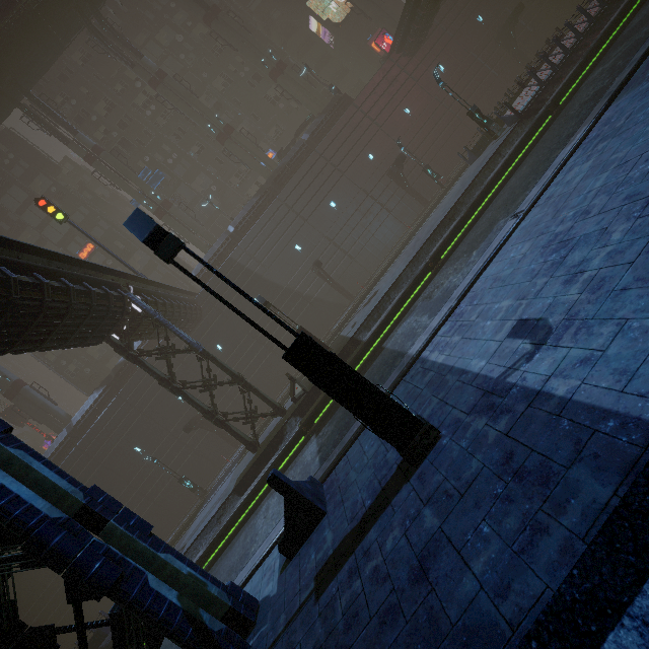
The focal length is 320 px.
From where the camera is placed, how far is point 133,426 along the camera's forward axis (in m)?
30.5

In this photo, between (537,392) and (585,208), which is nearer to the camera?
(537,392)

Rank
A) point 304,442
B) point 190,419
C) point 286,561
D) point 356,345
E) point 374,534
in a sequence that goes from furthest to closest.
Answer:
point 190,419, point 356,345, point 304,442, point 286,561, point 374,534

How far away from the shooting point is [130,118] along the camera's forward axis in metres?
41.3

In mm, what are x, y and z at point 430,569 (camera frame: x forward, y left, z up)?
(3322, -1085, -2507)

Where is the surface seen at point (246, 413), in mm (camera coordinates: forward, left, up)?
(18312, 4378, -5007)

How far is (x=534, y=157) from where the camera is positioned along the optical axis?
14531 millimetres

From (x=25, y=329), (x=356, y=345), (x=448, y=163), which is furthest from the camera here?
(x=448, y=163)

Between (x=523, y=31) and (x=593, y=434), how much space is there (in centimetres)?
4705

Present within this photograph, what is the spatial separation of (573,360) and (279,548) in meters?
5.75

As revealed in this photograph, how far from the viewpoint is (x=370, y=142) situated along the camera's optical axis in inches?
1273

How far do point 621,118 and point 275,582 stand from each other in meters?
11.5

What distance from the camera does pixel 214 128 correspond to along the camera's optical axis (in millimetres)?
35219

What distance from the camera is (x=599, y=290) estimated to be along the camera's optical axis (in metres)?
3.92

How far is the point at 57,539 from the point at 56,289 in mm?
11147

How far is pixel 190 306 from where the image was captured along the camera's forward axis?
27406 millimetres

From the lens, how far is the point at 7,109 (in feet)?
105

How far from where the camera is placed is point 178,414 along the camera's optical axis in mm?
31016

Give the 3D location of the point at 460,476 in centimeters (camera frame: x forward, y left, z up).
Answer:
(383, -161, -179)

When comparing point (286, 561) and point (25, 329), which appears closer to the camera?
point (286, 561)

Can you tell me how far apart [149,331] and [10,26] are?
3139cm

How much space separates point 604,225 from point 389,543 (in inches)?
210

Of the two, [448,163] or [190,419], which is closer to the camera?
[190,419]
